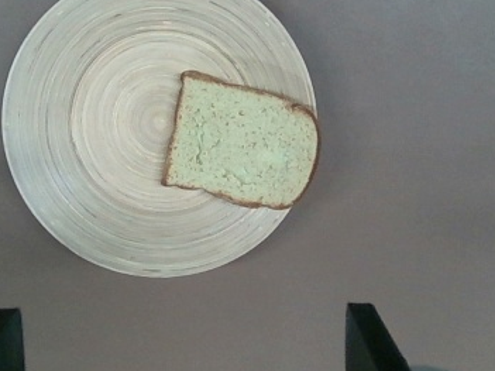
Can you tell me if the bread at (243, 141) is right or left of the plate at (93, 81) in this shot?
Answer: right
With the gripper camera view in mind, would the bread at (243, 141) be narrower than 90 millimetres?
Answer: no
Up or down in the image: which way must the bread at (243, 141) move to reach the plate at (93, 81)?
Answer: up
